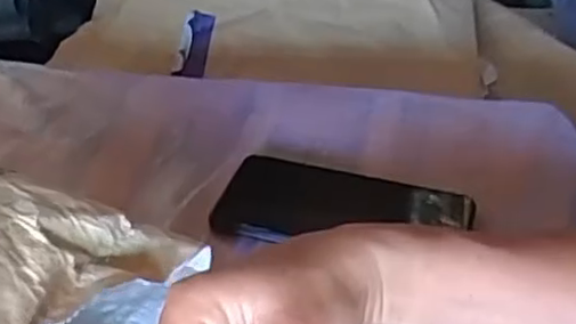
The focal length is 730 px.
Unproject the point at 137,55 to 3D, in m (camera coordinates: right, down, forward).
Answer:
(-0.172, -0.122, 0.831)

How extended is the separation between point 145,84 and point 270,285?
0.38m

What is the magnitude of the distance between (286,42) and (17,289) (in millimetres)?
574

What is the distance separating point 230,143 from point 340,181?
0.09 m

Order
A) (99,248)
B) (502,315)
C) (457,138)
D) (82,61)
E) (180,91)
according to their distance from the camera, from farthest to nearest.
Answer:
(82,61) > (180,91) > (457,138) > (99,248) > (502,315)

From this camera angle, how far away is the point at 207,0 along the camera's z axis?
0.87m

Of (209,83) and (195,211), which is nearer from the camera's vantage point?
(195,211)

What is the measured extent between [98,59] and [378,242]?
1.891ft

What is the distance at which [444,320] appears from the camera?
1.112 feet

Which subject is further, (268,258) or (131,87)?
(131,87)

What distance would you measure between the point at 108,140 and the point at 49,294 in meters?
0.21

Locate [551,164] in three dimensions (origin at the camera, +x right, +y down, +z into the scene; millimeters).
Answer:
(188, 2, 531)

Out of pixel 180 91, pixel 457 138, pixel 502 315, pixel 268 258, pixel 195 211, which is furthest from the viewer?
pixel 180 91

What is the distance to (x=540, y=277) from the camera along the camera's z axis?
1.133ft

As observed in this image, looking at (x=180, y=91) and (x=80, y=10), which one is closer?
(x=180, y=91)

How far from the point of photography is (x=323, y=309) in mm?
289

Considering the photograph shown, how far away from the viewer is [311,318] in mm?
284

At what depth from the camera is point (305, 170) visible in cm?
51.7

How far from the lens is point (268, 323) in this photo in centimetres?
28.1

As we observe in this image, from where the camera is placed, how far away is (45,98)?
1.968 ft

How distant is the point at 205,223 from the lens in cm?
48.5

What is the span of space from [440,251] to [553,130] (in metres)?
0.26

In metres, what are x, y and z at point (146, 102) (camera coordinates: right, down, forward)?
(-0.118, -0.050, 0.610)
